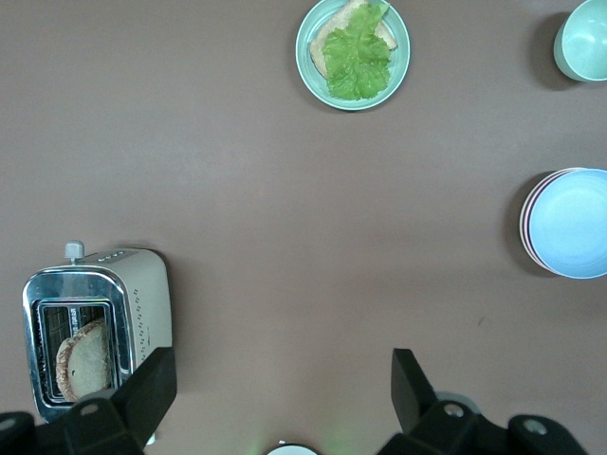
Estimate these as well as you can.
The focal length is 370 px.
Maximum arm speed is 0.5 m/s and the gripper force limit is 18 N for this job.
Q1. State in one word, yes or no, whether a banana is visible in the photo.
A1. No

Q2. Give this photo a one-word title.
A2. Breakfast

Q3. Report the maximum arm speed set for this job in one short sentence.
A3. The maximum arm speed is 0.5 m/s.

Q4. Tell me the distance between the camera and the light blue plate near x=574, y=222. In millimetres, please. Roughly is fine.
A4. 684

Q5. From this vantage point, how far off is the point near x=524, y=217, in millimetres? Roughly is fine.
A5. 664

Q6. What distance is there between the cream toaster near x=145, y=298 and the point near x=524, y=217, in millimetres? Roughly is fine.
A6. 674

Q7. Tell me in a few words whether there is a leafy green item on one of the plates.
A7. Yes, there is

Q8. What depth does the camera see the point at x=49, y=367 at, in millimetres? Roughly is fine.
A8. 543

